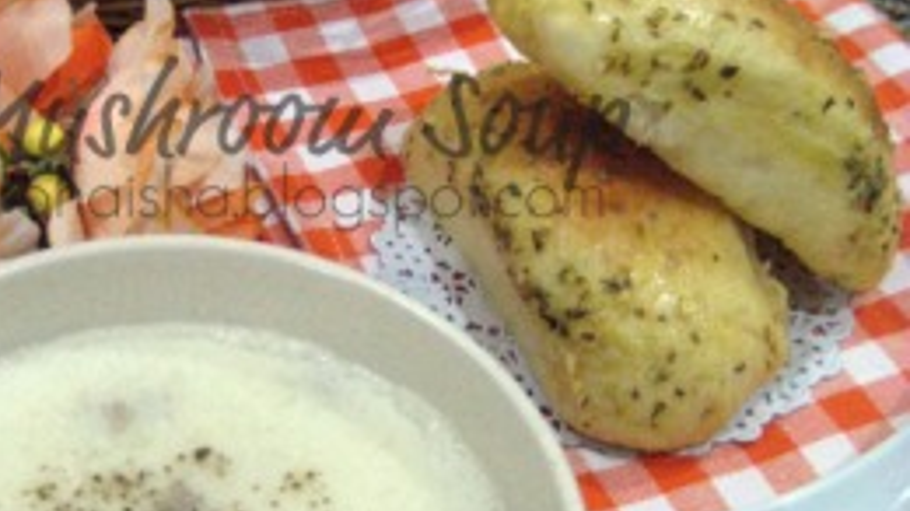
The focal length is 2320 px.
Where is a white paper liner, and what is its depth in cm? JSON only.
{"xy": [474, 313], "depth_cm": 53.5}
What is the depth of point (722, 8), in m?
0.504
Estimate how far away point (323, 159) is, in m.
0.563
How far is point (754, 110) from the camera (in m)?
0.503
